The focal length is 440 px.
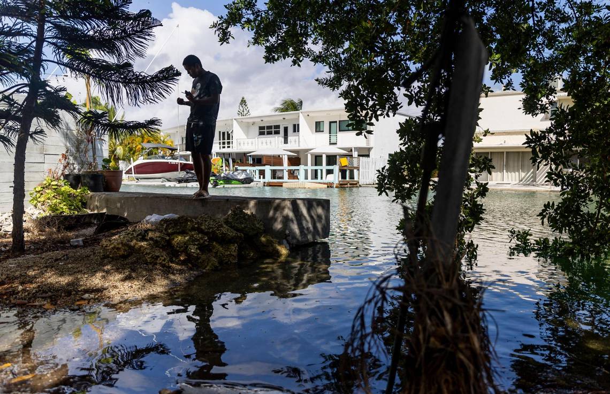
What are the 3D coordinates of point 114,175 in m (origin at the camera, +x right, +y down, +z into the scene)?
(-4.83, -0.56, 11.21)

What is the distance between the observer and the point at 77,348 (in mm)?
3105

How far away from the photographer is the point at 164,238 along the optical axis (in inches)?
232

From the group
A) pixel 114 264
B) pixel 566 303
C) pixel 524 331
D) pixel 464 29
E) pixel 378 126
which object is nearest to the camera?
pixel 464 29

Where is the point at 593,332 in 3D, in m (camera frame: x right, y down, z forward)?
(2.30, 1.08, 3.52)

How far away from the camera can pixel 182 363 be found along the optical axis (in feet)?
9.57

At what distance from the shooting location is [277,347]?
3215mm

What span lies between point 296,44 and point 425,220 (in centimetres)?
440

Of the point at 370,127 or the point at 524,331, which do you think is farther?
the point at 370,127

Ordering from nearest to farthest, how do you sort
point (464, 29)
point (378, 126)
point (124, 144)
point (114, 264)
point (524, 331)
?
point (464, 29), point (524, 331), point (114, 264), point (378, 126), point (124, 144)

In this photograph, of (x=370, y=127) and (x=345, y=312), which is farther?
(x=370, y=127)

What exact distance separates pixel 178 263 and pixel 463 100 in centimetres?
482

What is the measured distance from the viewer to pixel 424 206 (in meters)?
1.72

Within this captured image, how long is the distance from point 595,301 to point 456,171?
3.91 m

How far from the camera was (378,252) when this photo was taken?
6852 mm

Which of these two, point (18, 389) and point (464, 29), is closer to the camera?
point (464, 29)

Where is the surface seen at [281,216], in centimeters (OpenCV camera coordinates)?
(-38, 31, 714)

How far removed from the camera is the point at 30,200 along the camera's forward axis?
9805 mm

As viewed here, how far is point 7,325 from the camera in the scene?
3555 millimetres

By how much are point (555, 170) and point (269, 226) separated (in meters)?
4.14

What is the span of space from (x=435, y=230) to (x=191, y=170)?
100 feet

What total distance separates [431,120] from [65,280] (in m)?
4.17

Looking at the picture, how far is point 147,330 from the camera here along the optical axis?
3498 millimetres
